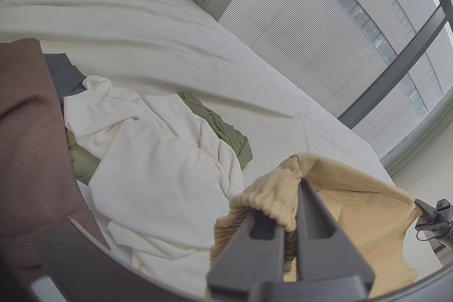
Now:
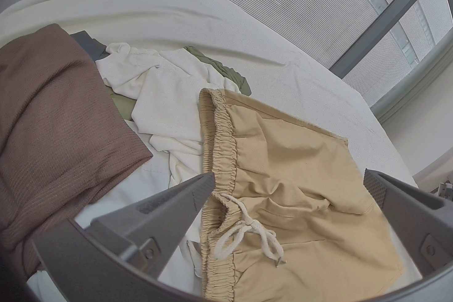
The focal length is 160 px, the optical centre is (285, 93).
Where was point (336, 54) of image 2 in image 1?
[345, 104]
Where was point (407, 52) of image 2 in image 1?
[417, 101]
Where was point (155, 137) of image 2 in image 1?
[114, 223]
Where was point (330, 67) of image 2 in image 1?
[338, 117]
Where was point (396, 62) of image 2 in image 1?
[406, 111]
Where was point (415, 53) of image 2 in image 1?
[425, 102]
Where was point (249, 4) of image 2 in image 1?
[260, 48]
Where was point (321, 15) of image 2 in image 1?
[332, 63]
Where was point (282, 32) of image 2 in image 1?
[292, 78]
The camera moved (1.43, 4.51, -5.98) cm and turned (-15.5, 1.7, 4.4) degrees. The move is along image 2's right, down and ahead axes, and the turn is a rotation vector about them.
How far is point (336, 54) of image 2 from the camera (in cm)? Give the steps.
Match in image 1: (345, 104)
Lens distortion: small
Without the rotation = (345, 104) rotated by (15.5, -1.7, -4.4) degrees = (340, 56)
Shift in x = 340 − 336 = 4 px, too small to triangulate
Estimated depth ≈ 148.7 cm
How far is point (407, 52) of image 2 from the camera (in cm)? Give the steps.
Match in image 1: (417, 101)
Lens distortion: too large to triangulate
Estimated depth ≈ 144.8 cm
